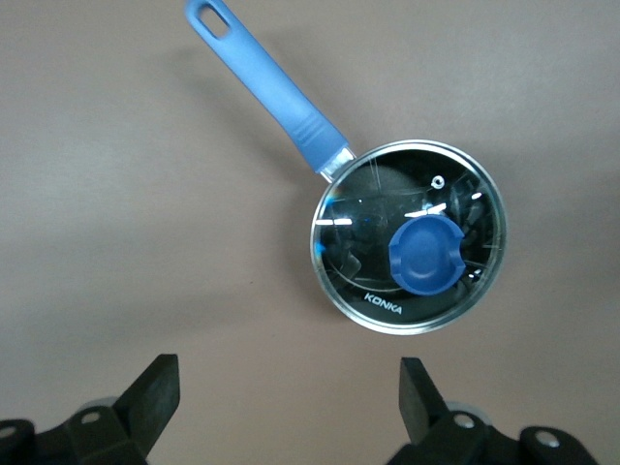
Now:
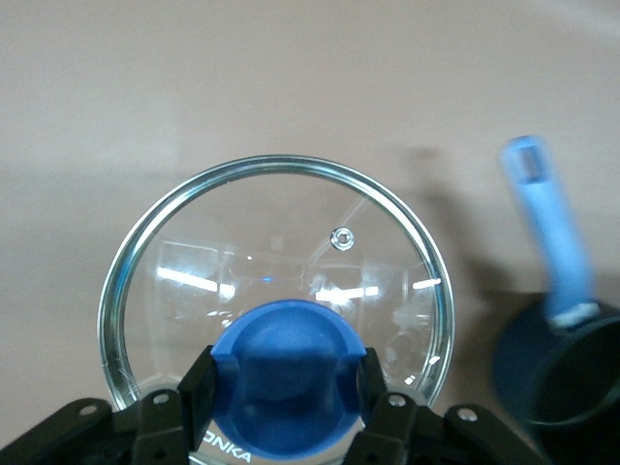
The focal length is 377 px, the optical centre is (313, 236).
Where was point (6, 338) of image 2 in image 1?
out of view
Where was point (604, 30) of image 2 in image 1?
out of view
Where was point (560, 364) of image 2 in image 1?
hidden
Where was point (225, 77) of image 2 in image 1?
out of view
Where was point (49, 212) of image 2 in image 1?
out of view
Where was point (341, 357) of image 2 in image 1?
moved
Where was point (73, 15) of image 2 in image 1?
out of view
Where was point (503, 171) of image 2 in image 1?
[265, 51]
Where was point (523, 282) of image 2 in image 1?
hidden
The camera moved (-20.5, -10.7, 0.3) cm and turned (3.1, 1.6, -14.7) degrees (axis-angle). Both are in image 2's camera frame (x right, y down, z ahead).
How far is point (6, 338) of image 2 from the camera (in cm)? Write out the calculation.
Same point in image 1: out of view, so can't triangulate
Depth by eye ≈ 39.1 cm
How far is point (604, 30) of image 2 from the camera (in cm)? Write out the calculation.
Same point in image 1: out of view, so can't triangulate
Depth by eye ≈ 36.3 cm
